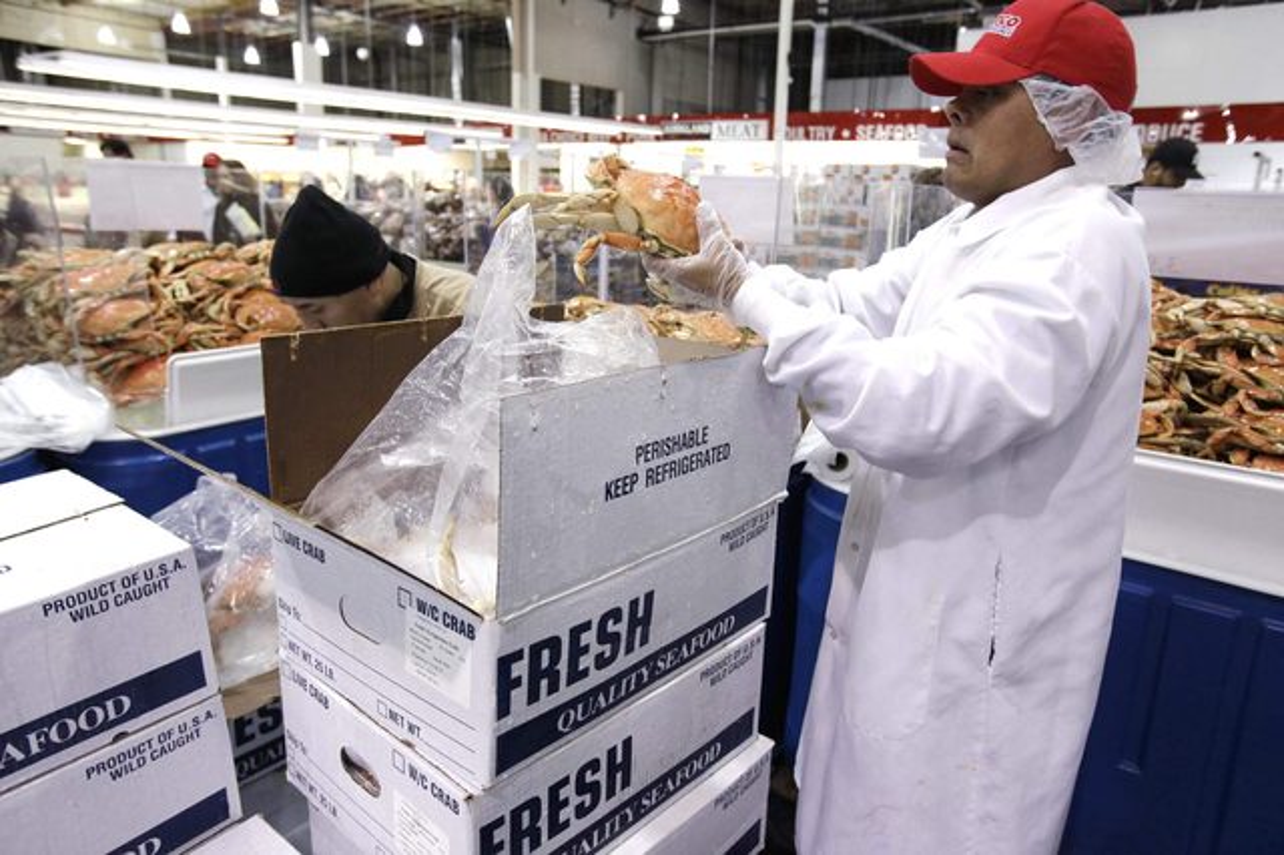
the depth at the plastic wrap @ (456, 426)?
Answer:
Close to 1.054 m.
